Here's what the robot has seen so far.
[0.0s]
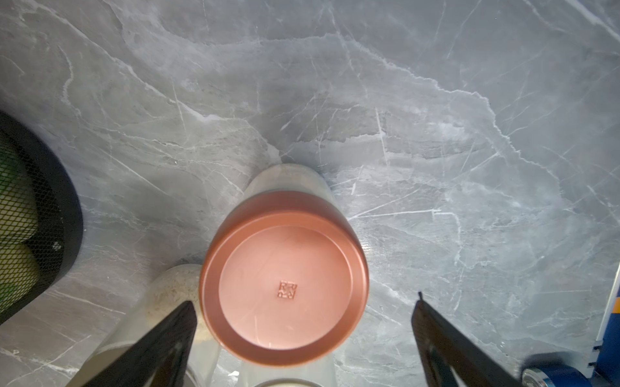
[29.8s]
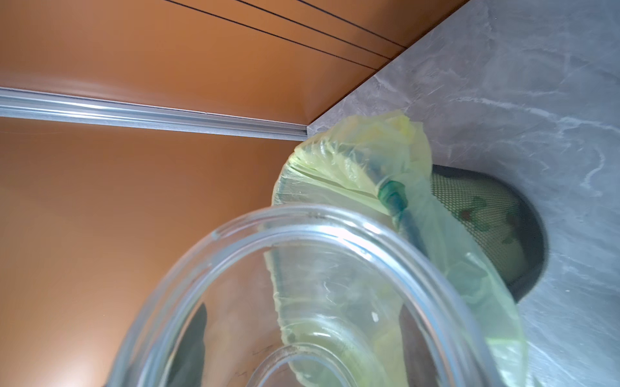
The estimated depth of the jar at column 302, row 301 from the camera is 10.9cm.
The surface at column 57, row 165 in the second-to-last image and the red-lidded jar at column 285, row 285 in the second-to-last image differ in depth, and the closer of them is the red-lidded jar at column 285, row 285 in the second-to-last image.
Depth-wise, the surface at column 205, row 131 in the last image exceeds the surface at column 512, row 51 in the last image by 34.4cm.
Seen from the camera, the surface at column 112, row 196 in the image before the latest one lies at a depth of 20.1cm.
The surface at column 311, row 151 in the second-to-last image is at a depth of 20.2cm.
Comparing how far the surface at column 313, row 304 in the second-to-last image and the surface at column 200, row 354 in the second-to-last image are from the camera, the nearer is the surface at column 313, row 304 in the second-to-last image.
